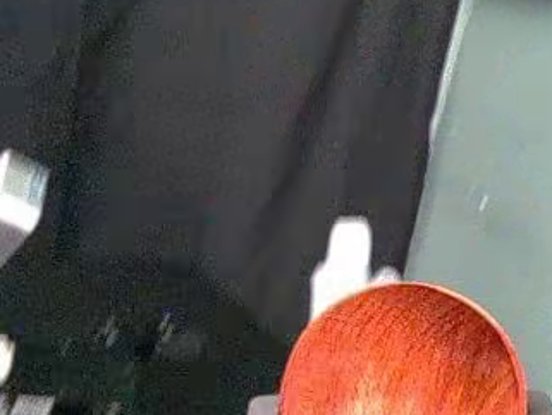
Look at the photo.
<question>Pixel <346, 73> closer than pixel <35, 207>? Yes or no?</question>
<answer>No.</answer>
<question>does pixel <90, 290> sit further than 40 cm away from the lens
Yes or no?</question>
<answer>Yes.</answer>
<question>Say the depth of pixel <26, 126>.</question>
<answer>~79.2 cm.</answer>
